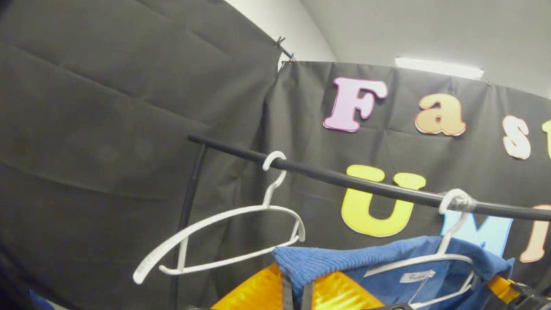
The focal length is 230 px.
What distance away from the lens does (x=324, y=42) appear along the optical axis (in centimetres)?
226.5

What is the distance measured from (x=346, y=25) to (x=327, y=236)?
7.884 feet

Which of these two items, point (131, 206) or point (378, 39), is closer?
point (131, 206)

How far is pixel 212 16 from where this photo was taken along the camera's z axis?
857mm

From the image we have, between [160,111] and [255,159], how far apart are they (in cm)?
61.1

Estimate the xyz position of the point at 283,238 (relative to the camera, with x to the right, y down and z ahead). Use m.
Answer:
(0.027, 0.393, 0.877)

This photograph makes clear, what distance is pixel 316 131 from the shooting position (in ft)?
3.335

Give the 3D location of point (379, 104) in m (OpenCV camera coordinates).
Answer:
(0.479, -0.264, 0.939)

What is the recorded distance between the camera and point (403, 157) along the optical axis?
2.698 ft

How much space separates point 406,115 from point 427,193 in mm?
802

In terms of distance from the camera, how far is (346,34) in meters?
2.206

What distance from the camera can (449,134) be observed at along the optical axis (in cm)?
75.6

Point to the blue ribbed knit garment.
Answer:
(406, 273)

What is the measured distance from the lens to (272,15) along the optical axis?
1.371 metres

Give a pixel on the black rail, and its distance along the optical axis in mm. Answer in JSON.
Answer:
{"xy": [390, 189], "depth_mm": 243}

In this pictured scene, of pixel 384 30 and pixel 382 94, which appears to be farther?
pixel 384 30

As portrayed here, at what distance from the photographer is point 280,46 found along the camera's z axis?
1.294 meters

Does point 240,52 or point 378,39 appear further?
point 378,39

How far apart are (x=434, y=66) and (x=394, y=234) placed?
100.57 inches
